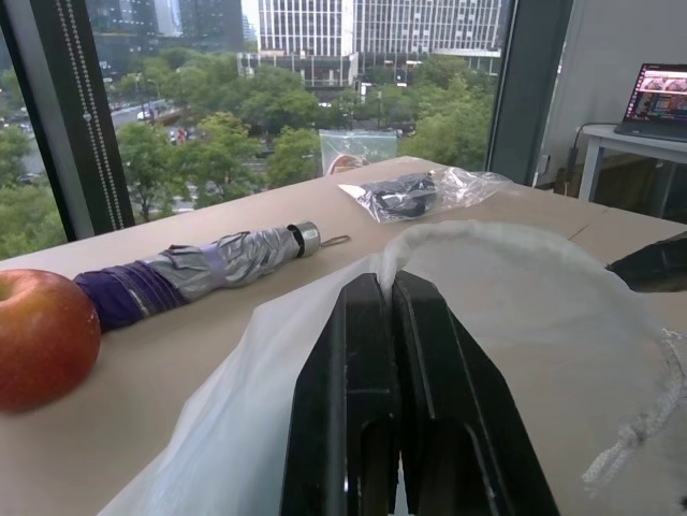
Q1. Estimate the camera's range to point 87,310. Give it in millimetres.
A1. 271 millimeters or so.

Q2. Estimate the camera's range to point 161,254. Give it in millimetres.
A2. 355 millimeters or so.

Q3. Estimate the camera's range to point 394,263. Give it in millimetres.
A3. 105 millimeters or so.

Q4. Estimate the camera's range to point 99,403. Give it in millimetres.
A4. 257 millimeters or so.

